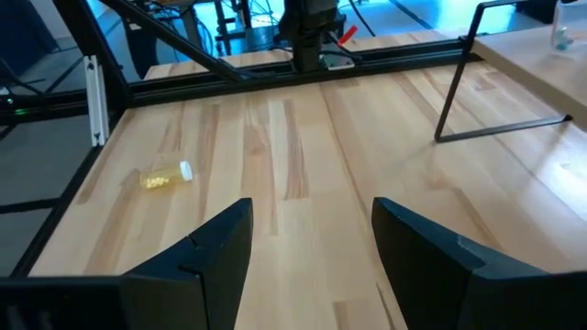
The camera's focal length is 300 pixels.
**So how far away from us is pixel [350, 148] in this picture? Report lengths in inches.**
About 16.7 in.

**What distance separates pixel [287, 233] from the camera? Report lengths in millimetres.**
Roughly 328 mm.

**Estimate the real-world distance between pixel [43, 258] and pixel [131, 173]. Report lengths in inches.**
That's roughly 5.6 in.

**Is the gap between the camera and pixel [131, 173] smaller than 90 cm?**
yes

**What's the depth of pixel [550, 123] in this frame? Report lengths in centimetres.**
Depth: 42.1 cm.

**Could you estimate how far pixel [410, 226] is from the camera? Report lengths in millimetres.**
The depth is 83 mm.

